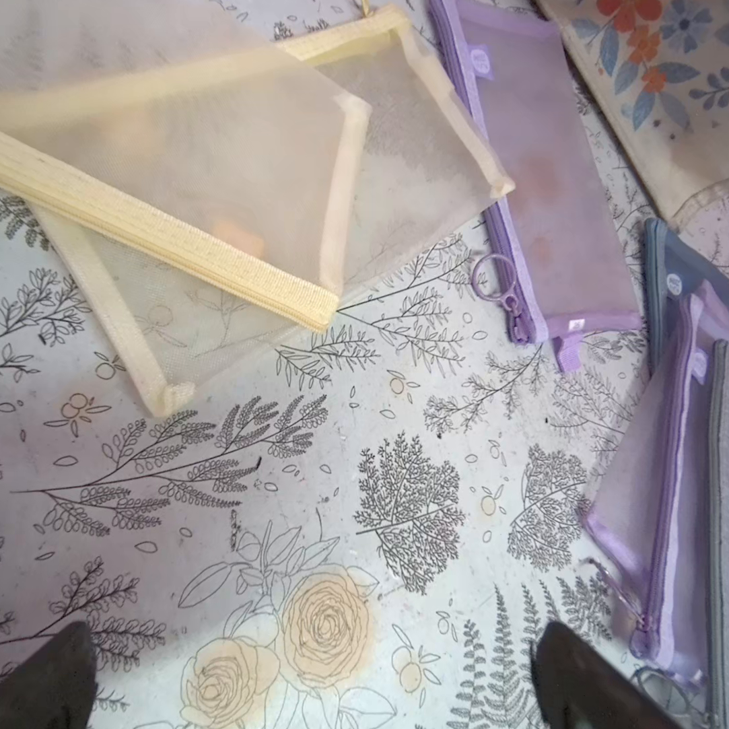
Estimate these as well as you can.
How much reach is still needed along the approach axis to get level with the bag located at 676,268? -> 26.7 centimeters
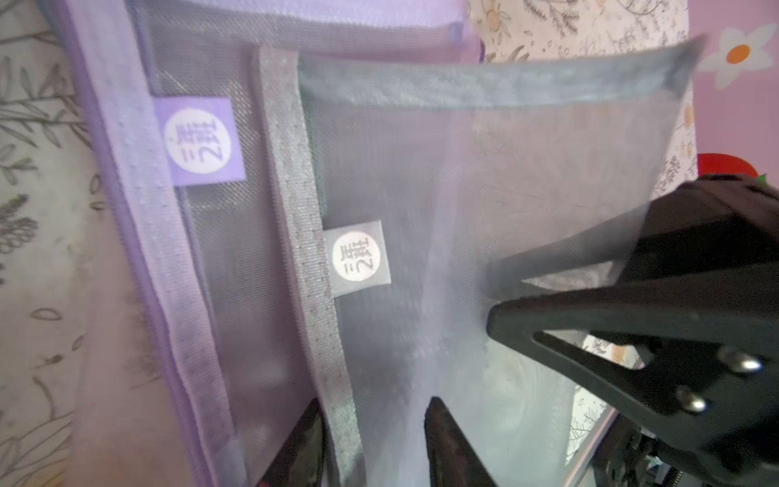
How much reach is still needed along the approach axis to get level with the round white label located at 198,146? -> 2.0 centimeters
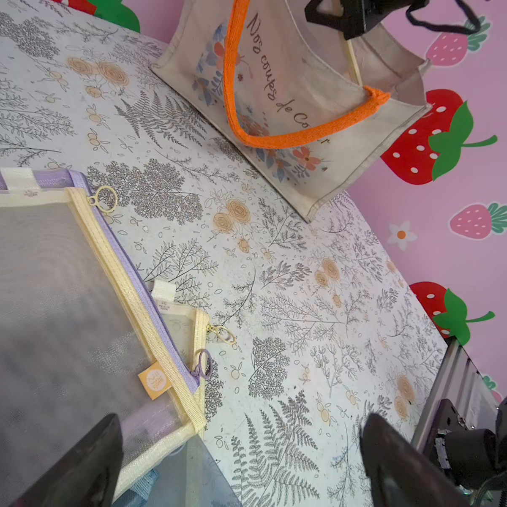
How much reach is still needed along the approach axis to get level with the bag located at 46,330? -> 10.0 centimeters
